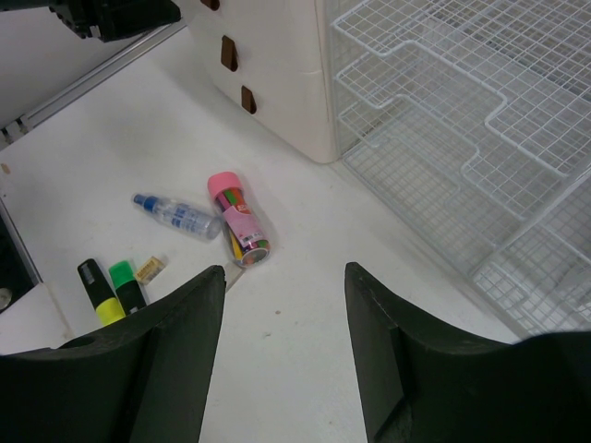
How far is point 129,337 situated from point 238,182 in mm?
400

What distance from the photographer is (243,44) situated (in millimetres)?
399

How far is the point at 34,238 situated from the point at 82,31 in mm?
344

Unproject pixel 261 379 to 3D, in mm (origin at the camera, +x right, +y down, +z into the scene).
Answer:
(-37, 164, 383)

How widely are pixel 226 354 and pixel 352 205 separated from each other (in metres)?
0.23

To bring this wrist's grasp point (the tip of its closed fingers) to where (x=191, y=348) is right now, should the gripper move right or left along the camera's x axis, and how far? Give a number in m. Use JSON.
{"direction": "left", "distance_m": 0.024}

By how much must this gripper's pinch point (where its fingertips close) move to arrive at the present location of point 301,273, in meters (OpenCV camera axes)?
(0.010, 0.039, 0.280)

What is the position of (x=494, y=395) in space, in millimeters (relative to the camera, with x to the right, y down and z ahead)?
(23, 20, 43)

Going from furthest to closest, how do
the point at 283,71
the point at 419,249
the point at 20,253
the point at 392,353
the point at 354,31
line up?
the point at 20,253, the point at 419,249, the point at 283,71, the point at 354,31, the point at 392,353

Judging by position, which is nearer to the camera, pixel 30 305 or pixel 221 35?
pixel 221 35

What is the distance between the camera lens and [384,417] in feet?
0.27

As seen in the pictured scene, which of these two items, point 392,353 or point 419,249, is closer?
point 392,353

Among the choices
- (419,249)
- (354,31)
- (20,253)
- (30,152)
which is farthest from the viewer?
(30,152)

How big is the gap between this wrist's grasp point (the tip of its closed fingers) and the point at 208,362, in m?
0.05

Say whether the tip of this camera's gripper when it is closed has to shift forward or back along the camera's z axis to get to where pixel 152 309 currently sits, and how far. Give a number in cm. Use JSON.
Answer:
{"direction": "back", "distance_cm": 5.3}

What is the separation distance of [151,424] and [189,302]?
0.03 meters

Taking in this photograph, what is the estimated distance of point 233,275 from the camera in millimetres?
432

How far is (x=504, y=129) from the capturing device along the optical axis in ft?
1.51

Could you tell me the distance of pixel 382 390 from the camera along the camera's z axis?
8.3 cm

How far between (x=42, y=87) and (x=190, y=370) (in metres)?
0.82

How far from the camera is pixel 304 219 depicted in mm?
460

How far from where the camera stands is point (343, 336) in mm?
391

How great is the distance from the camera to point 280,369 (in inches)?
15.14

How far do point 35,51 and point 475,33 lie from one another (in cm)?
75.0

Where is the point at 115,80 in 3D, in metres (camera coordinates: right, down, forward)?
(-0.320, -0.253, 0.638)

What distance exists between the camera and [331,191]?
1.547ft
